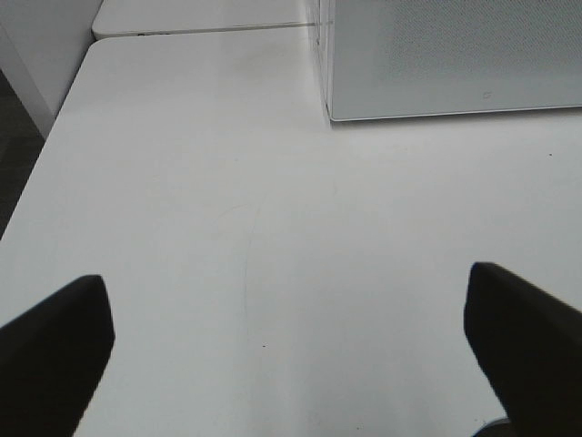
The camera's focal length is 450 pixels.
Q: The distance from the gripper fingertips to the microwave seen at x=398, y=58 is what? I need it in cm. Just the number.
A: 40.2
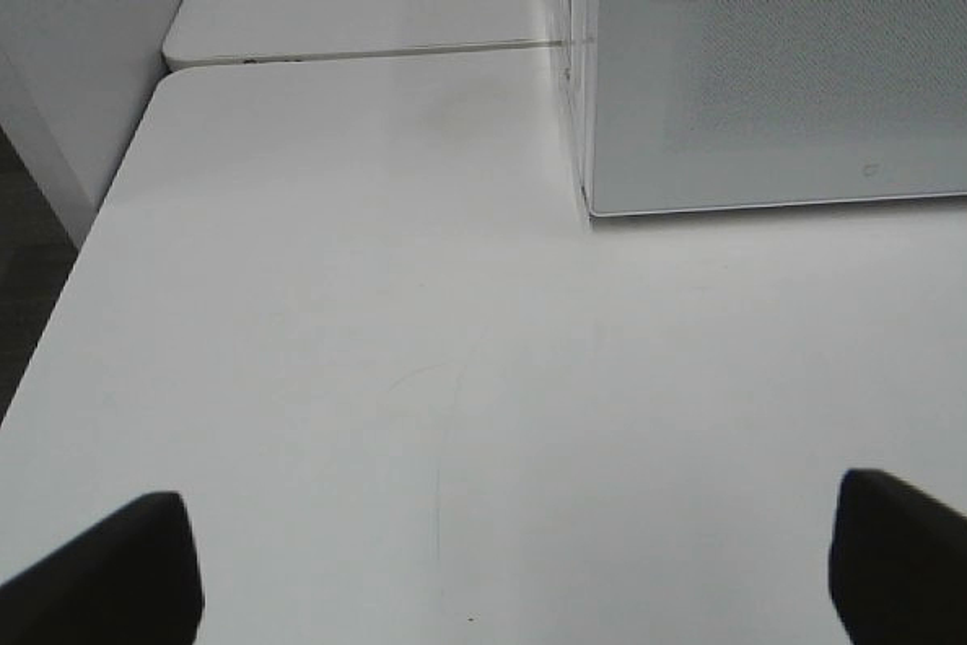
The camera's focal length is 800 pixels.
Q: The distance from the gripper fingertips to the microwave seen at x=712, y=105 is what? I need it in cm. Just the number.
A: 40.2
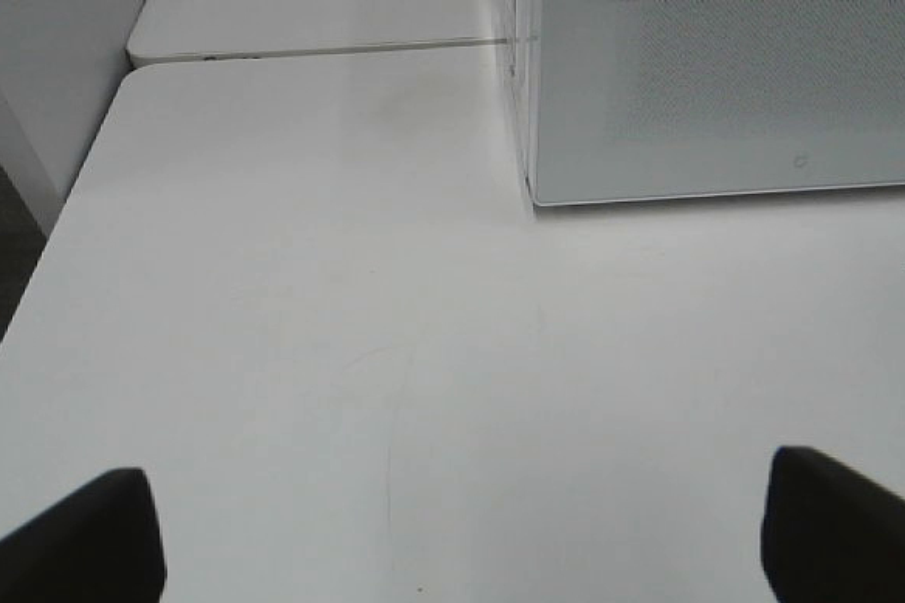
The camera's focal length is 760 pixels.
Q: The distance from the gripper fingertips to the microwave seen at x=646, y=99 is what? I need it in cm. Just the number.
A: 40.1
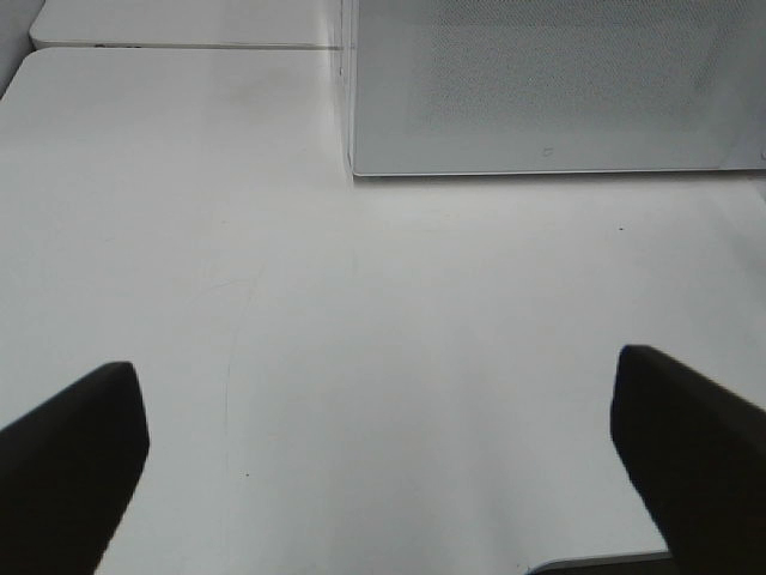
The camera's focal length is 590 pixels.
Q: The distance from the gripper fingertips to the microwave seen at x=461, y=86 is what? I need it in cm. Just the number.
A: 39.0
